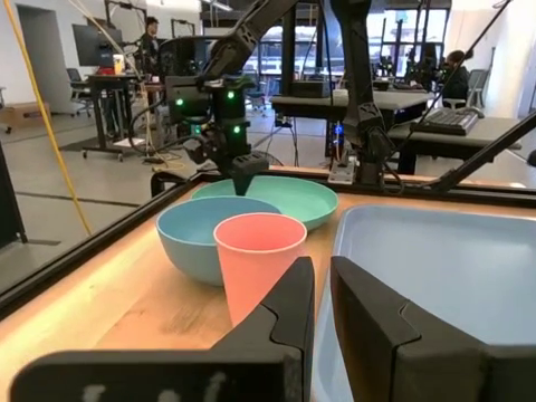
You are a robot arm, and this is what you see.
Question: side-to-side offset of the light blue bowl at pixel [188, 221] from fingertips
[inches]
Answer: 5.4 inches left

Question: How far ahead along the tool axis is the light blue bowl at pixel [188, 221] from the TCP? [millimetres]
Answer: About 342 millimetres

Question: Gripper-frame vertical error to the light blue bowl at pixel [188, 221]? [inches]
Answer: 5.0 inches down

